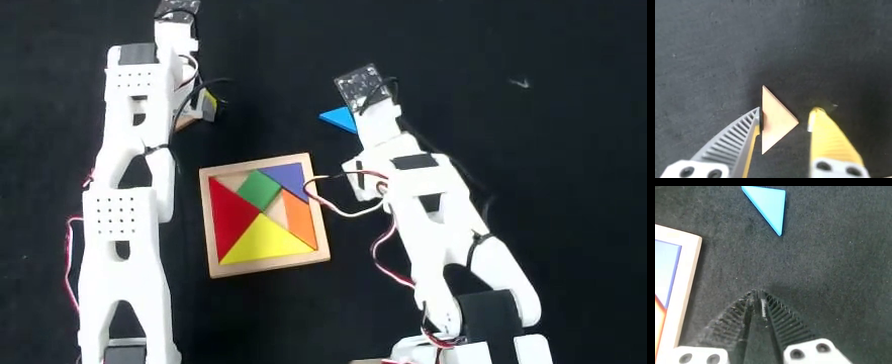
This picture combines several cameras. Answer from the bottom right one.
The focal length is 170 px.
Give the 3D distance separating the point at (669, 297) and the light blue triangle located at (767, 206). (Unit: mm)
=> 104 millimeters.
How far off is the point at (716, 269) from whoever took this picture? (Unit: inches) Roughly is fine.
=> 5 inches.
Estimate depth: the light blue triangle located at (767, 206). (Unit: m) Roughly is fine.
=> 0.13 meters.
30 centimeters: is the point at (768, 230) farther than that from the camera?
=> No.
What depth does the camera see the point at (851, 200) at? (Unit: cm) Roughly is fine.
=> 15 centimeters.
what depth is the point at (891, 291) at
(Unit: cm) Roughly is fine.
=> 15 centimeters.
